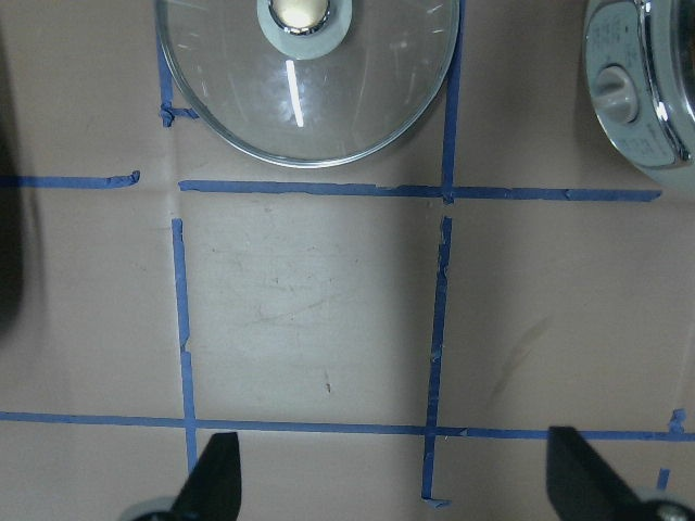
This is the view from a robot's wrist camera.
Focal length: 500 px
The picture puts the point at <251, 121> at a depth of 426 mm.
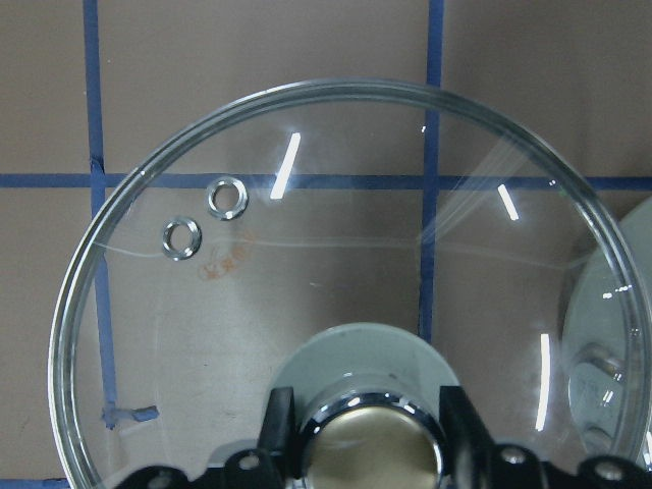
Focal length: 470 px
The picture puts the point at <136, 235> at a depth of 345 mm.
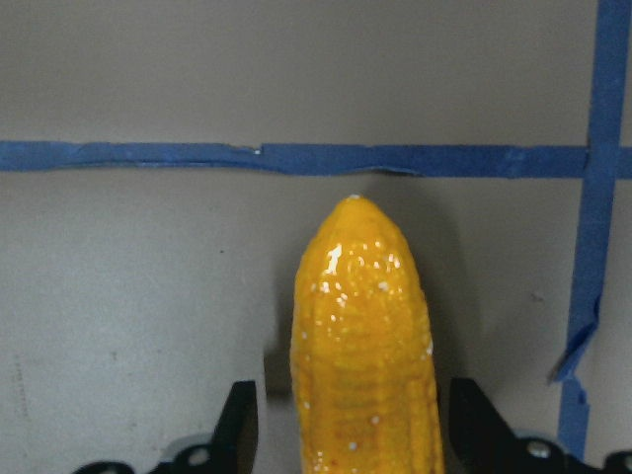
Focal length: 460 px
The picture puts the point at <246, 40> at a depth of 140 mm.
